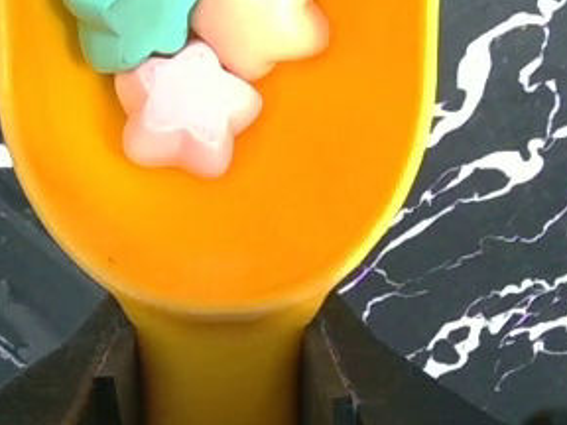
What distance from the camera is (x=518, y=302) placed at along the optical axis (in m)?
0.363

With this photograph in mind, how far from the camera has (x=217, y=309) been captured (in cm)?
11.2

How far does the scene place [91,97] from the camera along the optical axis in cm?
12.9

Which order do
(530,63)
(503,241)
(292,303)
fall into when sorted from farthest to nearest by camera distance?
(503,241) → (530,63) → (292,303)

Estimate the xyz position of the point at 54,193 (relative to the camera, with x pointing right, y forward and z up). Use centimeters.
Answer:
(-3.2, 11.6, 0.3)

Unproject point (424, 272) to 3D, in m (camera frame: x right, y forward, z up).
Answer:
(0.055, 0.344, -0.024)

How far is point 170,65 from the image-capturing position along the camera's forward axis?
132 millimetres

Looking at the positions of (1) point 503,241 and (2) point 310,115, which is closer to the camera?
(2) point 310,115

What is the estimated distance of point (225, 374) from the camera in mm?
117

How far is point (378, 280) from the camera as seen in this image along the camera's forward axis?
34.2cm

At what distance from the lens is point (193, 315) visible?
0.112m

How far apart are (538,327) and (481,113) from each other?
11.4 centimetres

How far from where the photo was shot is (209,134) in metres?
0.132

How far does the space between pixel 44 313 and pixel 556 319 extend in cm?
21.4

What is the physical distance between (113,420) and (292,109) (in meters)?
0.060

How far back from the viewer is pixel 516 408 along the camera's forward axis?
402 millimetres

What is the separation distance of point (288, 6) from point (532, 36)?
18.8 centimetres

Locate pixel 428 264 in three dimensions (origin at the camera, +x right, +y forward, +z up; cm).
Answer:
(5.7, 34.2, -2.0)

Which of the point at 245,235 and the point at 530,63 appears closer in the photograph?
the point at 245,235

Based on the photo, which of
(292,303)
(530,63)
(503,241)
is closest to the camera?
(292,303)

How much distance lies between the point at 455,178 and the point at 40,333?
0.168 m

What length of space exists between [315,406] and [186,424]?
0.029m

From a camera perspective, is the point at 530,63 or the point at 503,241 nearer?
the point at 530,63
